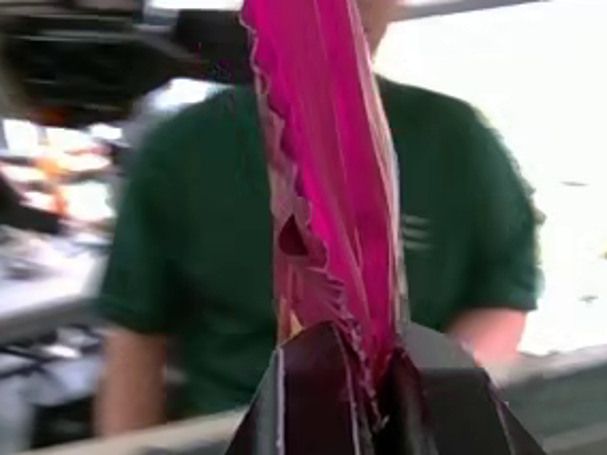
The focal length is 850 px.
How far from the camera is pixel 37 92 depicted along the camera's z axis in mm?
330

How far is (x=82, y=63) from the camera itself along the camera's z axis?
32.4cm

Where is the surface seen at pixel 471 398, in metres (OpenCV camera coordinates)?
(0.015, 0.015, 0.073)

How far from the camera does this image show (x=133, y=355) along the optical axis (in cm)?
94.6

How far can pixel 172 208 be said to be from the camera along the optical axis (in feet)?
3.050

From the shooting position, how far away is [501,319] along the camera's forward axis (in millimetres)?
987

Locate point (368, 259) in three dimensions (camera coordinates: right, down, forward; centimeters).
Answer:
(0.6, 0.3, 8.4)

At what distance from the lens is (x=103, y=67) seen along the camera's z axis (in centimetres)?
32.5

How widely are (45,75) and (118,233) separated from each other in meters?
0.640

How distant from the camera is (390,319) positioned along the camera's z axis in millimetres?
83

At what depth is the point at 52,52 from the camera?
12.73 inches

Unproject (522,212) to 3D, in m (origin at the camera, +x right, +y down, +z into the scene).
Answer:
(0.253, -0.016, 0.988)

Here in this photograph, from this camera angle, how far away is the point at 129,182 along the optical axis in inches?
37.21
